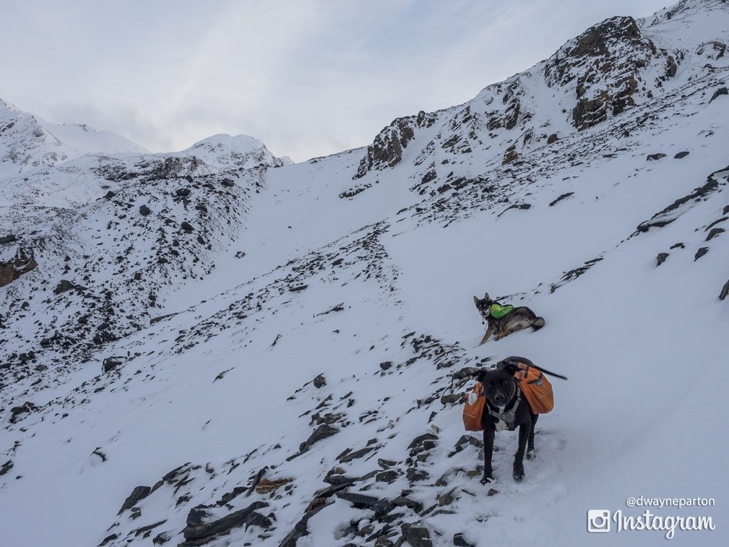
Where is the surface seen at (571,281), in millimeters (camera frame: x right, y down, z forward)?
(4860, 181, 8710)

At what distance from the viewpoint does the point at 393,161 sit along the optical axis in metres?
48.0

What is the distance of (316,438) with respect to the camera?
7.04 m

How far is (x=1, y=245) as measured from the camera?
25.7 m

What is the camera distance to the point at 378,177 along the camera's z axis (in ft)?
152

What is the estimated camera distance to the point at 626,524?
8.82 feet

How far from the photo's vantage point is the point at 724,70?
95.2 ft

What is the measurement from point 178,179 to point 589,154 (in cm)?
3811

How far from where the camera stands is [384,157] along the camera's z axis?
48.9m

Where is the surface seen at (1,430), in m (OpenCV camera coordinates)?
(-14.50, 6.26, 14.79)

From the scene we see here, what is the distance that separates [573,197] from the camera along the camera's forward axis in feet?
50.8

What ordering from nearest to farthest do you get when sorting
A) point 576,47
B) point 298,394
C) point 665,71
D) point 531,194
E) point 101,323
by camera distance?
point 298,394
point 531,194
point 101,323
point 665,71
point 576,47

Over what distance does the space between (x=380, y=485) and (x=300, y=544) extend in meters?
1.06

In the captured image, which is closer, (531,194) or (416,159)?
(531,194)

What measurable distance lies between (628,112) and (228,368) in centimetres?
3461

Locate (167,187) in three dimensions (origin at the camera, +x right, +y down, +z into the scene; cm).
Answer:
(-1992, -872, 3738)

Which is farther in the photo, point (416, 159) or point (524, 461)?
point (416, 159)

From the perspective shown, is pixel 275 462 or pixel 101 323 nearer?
pixel 275 462

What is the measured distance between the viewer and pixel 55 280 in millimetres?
24879

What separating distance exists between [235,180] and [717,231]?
45.1m

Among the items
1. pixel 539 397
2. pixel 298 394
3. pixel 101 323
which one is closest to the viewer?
pixel 539 397

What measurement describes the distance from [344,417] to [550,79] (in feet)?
153

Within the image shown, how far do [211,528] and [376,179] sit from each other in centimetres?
4367
